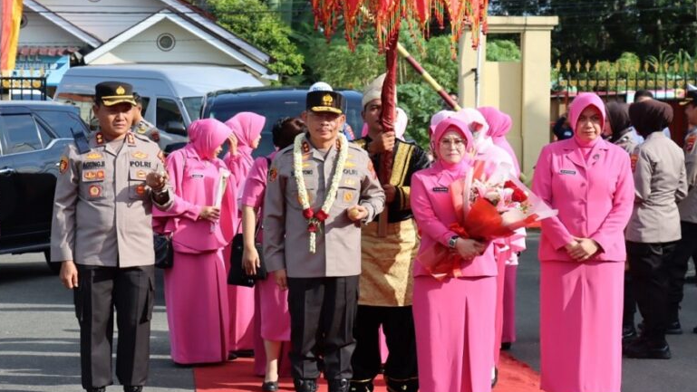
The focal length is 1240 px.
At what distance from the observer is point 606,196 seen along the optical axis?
7.57 metres

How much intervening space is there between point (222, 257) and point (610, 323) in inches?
125

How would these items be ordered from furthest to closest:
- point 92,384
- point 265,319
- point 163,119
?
point 163,119
point 265,319
point 92,384

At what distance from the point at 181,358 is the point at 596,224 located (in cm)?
335

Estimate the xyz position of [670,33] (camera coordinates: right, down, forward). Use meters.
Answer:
(9.93, -5.01, 38.44)

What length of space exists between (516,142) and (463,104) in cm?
114

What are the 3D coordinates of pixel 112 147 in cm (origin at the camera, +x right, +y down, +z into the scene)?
(-137, -28, 717)

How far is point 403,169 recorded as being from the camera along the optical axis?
7681mm

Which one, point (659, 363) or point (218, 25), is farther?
point (218, 25)

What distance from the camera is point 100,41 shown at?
3567 cm

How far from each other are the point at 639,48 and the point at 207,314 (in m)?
32.0

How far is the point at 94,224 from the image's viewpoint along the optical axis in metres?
7.09

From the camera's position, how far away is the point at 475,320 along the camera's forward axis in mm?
7265

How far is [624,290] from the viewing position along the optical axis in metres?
10.1

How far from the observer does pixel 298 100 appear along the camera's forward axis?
13.0 meters

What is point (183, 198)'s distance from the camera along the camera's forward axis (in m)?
9.19

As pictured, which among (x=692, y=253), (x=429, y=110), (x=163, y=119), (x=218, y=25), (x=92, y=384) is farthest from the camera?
(x=218, y=25)

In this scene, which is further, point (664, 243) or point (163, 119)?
point (163, 119)

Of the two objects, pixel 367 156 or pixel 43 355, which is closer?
pixel 367 156

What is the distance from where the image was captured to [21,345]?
393 inches

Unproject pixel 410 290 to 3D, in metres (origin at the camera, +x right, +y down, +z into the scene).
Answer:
(0.38, 0.58, 7.60)

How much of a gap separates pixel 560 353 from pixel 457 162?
1.36m

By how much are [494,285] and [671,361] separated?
262cm
